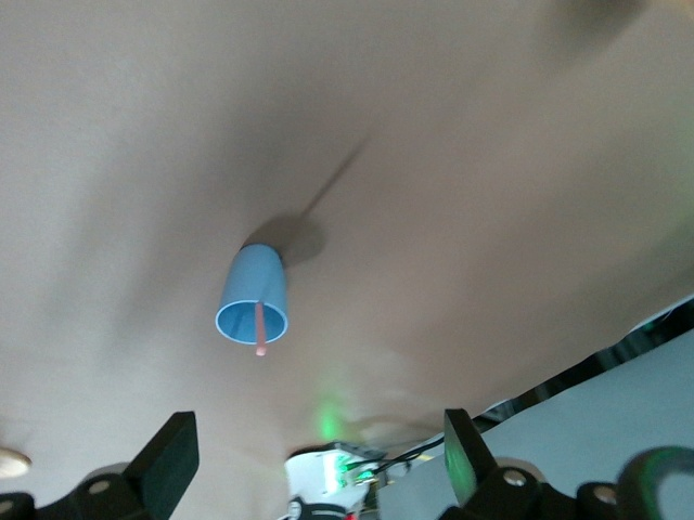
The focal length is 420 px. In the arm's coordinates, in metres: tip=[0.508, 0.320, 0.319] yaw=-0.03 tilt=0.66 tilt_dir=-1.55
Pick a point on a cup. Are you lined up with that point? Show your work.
Cup: at (255, 284)
Going straight down, the gripper lands at: (319, 88)
Error right in the image: about -0.079 m
Error up in the image: about -0.171 m
Image right, in the arm's axes = (cos(yaw), sin(yaw)) = (cos(-0.03), sin(-0.03)) = (1.000, -0.030)
Image up, in the arm's axes = (-sin(yaw), cos(yaw)) = (0.030, 1.000)
Move = error right * image right + error up * image up = -0.079 * (1.000, -0.030) + (-0.171) * (0.030, 1.000) = (-0.084, -0.169) m
New position = tip + move = (0.508, 0.320) + (-0.084, -0.169) = (0.424, 0.151) m
Distance to move = sqrt((-0.084)^2 + (-0.169)^2) = 0.189 m
Lined up (within 0.02 m)? 0.189 >= 0.02, so no
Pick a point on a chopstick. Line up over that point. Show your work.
Chopstick: at (261, 328)
Going straight down, the gripper lands at: (319, 88)
Error right in the image: about -0.070 m
Error up in the image: about -0.189 m
Image right, in the arm's axes = (cos(yaw), sin(yaw)) = (cos(-0.03), sin(-0.03)) = (1.000, -0.030)
Image up, in the arm's axes = (-sin(yaw), cos(yaw)) = (0.030, 1.000)
Move = error right * image right + error up * image up = -0.070 * (1.000, -0.030) + (-0.189) * (0.030, 1.000) = (-0.076, -0.187) m
New position = tip + move = (0.508, 0.320) + (-0.076, -0.187) = (0.432, 0.133) m
Distance to move = sqrt((-0.076)^2 + (-0.187)^2) = 0.202 m
Lined up before the move (within 0.02 m)? 0.202 >= 0.02, so no
